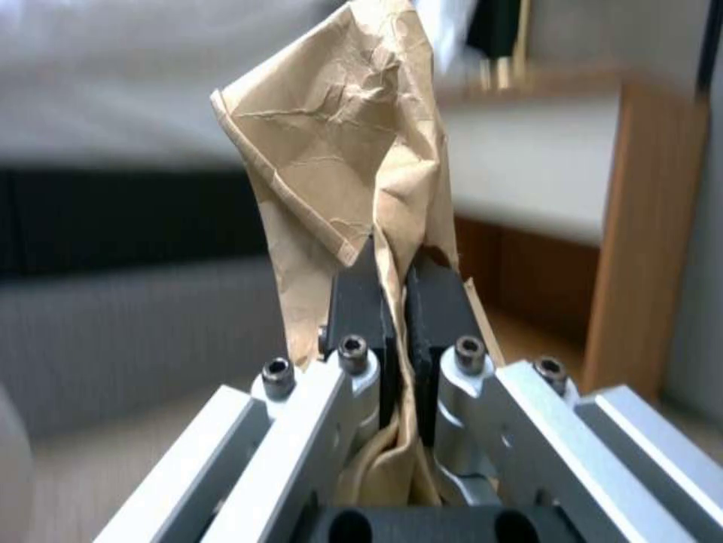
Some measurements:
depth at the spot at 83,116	51.2cm
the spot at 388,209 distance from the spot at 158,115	56.8cm
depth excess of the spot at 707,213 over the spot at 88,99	11.4cm
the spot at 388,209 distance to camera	12.3cm
